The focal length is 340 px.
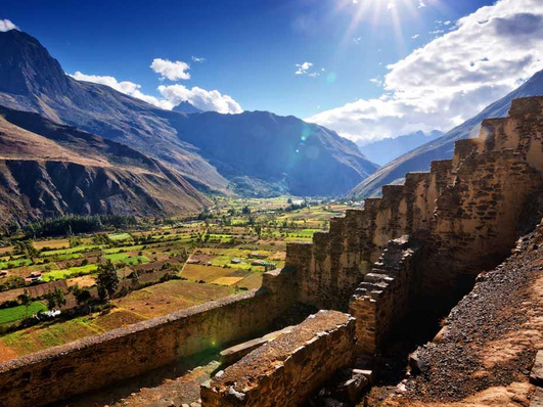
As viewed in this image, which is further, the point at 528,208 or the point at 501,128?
the point at 501,128

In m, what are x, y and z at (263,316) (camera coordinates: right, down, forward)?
(-0.33, 5.12, 15.33)

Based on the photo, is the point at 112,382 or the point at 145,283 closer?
the point at 112,382

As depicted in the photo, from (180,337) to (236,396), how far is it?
291 inches

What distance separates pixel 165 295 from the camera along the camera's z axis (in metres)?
63.5

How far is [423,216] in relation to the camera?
46.7ft

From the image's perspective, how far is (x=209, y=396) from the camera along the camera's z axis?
6.21 m

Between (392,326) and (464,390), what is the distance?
658 cm

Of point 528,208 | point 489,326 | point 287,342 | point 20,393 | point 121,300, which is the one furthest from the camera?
point 121,300

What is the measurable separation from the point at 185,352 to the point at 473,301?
990cm

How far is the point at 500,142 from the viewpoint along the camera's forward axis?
14.3 meters

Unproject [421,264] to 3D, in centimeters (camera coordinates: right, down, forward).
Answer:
(592, 240, 1306)

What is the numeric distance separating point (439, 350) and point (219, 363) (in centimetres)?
869

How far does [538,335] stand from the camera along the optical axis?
5133 mm

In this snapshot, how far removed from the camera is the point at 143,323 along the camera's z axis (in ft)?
39.7

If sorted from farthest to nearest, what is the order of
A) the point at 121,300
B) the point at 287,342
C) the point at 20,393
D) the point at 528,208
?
the point at 121,300, the point at 528,208, the point at 20,393, the point at 287,342

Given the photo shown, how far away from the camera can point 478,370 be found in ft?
16.3

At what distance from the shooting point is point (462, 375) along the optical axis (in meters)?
5.05

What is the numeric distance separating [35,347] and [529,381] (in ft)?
178

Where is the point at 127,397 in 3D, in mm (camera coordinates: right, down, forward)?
(-4444, 6022, 10700)

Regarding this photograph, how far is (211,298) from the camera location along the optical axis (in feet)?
195

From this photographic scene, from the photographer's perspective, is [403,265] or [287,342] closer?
[287,342]

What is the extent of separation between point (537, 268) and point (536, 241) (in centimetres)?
194
